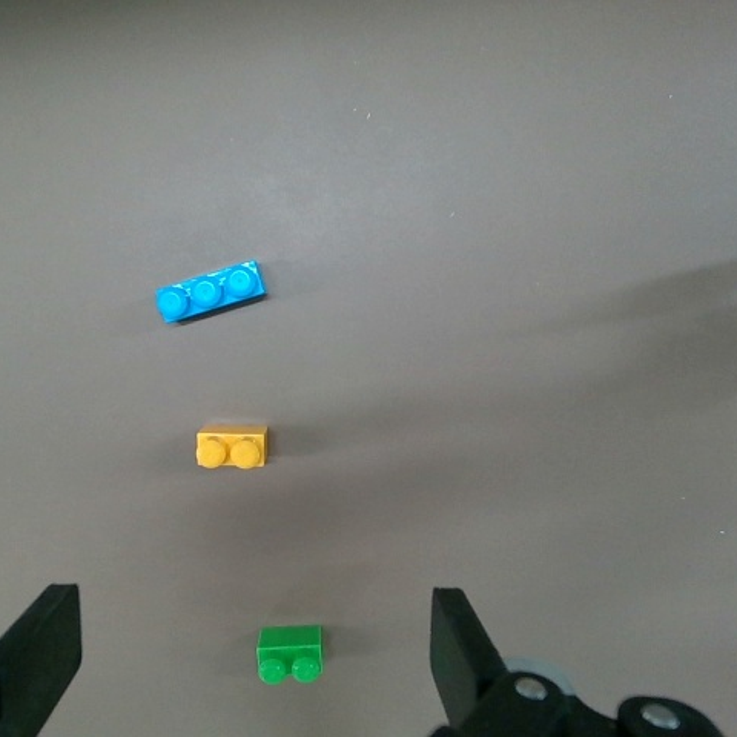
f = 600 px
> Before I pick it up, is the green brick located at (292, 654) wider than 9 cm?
no
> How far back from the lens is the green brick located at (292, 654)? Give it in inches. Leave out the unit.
22.6
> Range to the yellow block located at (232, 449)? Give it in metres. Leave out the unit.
0.545
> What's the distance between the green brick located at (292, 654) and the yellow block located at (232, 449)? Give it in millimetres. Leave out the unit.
213
